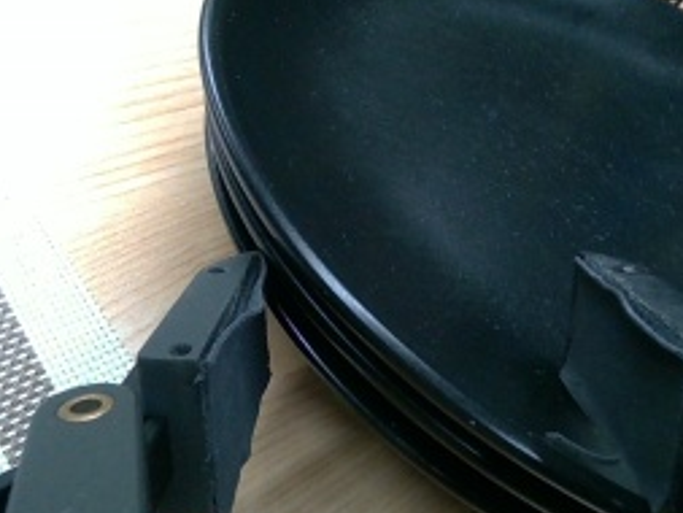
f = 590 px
Is distance camera to point <333, 468> smaller than 20cm? (Y/N)
Y
Given point <635, 249> and point <233, 211>, return the one closer to the camera.
Point <233, 211> is closer to the camera.
Checking: how far is point <651, 114> from my camera right now?
It's about 19.8cm away.
Which is further off, point <530, 187> or point <573, 352>?
The more distant is point <530, 187>.
Please give distance of point <530, 187> from point <651, 114>.
About 6.7cm.
How far is point <516, 465> from where the picture was taken?
The depth is 8.0cm.
